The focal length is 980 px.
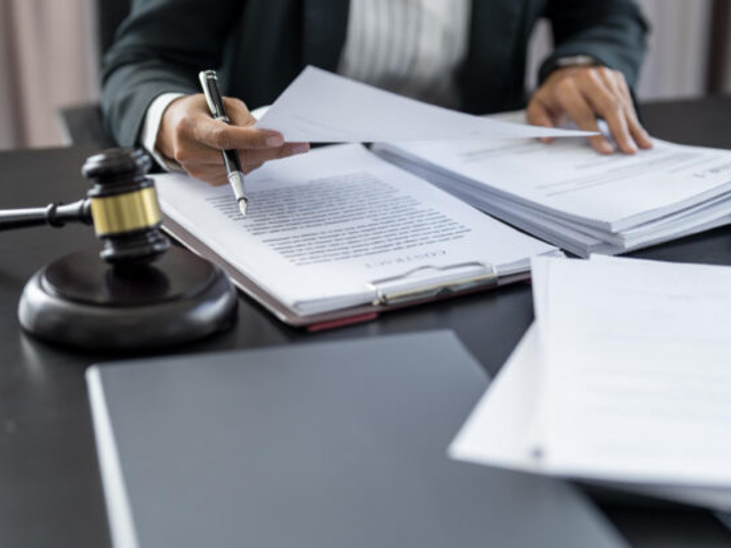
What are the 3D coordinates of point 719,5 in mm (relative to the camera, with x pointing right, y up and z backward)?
(1019, 772, -2835)

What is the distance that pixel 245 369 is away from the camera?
1.81ft

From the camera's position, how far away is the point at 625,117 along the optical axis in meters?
1.06

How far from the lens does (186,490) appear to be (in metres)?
0.43

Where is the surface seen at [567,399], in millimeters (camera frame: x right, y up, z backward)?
(100, -62, -489)

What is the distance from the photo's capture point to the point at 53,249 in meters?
0.78

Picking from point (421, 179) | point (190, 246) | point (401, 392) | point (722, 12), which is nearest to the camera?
point (401, 392)

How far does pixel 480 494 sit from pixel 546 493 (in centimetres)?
3

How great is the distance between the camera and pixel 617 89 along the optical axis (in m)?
1.16

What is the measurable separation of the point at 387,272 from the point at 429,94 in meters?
0.91

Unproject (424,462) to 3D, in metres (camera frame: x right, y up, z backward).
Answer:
(0.03, -0.09, -0.46)

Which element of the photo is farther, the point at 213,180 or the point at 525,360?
the point at 213,180

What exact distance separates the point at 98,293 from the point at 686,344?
0.35 m

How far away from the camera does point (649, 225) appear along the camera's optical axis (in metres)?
0.80

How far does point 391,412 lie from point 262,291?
0.70 ft

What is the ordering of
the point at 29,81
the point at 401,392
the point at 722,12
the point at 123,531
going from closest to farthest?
the point at 123,531, the point at 401,392, the point at 29,81, the point at 722,12

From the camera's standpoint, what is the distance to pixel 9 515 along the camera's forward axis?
447 millimetres

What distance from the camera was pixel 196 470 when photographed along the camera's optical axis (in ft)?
1.47

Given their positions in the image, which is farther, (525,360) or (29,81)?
(29,81)

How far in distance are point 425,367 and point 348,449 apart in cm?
11

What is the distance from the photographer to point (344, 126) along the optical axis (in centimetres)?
79

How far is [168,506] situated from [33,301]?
250 mm

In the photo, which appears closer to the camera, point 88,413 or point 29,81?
point 88,413
